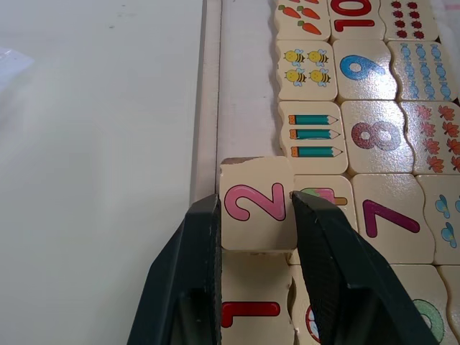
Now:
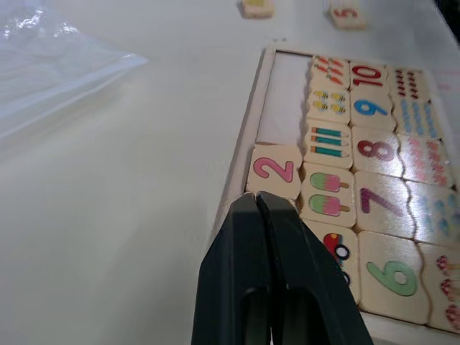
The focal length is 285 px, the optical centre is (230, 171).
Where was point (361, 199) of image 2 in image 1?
[365, 218]
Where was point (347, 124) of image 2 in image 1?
[334, 101]
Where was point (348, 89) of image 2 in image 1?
[329, 40]
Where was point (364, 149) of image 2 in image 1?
[361, 136]
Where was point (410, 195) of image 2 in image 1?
[424, 198]
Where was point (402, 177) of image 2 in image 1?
[412, 171]
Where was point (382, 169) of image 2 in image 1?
[387, 165]
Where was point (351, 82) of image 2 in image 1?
[332, 27]
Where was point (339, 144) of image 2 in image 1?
[328, 135]
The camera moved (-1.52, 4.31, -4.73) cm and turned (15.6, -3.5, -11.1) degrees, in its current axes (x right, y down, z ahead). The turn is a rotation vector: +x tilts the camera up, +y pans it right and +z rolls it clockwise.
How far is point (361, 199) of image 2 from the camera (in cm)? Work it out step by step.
In image 1: (365, 218)
Lens distortion: small
Without the rotation = (365, 218) rotated by (-15.6, 3.5, 11.1) degrees = (381, 338)
Shift in y = 338 − 199 = 139 px
Pixels from centre = 338 − 171 = 167 px
Depth = (focal length × move down − pixels from centre × move ahead) / shift = (285 × 4.31 − 167 × (-4.73)) / 139 = (1228.35 − (-789.91)) / 139 = 2018.26 / 139 = 14.5 cm
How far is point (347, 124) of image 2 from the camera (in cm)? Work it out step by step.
In image 1: (334, 101)
Lens distortion: small
Without the rotation = (334, 101) rotated by (-15.6, 3.5, 11.1) degrees = (356, 202)
Shift in y = 202 − 124 = 78 px
Pixels from centre = 202 − 171 = 31 px
Depth = (focal length × move down − pixels from centre × move ahead) / shift = (285 × 4.31 − 31 × (-4.73)) / 78 = (1228.35 − (-146.63)) / 78 = 1374.98 / 78 = 17.6 cm
